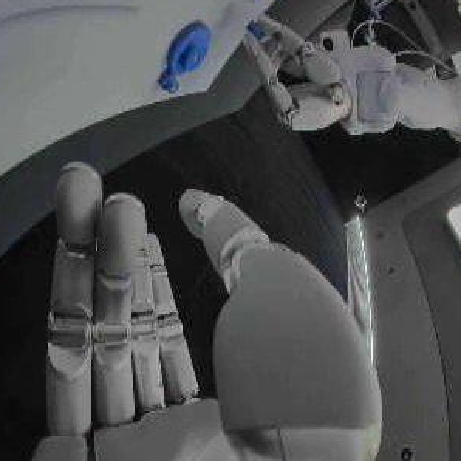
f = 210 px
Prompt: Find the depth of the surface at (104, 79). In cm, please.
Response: 15.8 cm

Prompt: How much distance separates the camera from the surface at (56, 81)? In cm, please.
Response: 11.0 cm

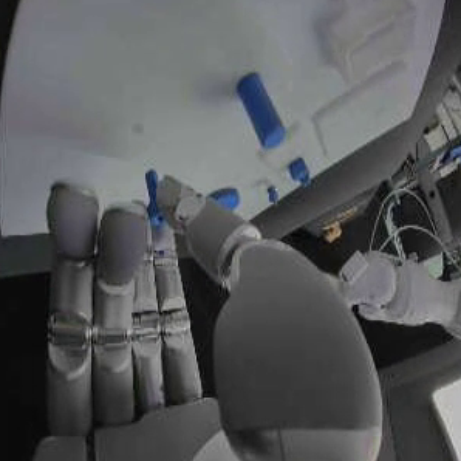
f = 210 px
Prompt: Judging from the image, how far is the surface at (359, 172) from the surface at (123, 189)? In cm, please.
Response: 49.2 cm

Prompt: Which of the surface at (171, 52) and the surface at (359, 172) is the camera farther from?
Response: The surface at (359, 172)

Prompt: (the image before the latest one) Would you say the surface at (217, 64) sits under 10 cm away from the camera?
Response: No

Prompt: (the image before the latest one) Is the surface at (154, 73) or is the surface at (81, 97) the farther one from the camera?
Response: The surface at (154, 73)

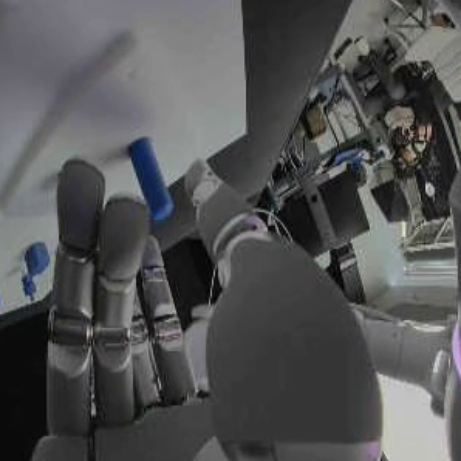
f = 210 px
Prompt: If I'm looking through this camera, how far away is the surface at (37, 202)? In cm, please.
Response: 10.1 cm

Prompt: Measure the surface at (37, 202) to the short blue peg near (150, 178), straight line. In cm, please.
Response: 8.0 cm

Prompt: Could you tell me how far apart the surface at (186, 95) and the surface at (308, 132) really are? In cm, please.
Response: 121.3 cm

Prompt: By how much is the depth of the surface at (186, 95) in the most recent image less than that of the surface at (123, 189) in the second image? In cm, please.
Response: 4.6 cm

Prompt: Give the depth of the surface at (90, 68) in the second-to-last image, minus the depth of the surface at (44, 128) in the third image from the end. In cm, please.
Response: -5.3 cm

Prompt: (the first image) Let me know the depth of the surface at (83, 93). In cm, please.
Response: 14.5 cm

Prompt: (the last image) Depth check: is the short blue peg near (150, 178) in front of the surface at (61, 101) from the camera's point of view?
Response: No

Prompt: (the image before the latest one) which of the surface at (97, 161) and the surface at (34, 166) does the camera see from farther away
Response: The surface at (97, 161)

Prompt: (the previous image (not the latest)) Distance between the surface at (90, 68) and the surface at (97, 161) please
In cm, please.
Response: 6.4 cm

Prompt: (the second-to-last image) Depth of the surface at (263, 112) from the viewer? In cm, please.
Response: 11.4 cm

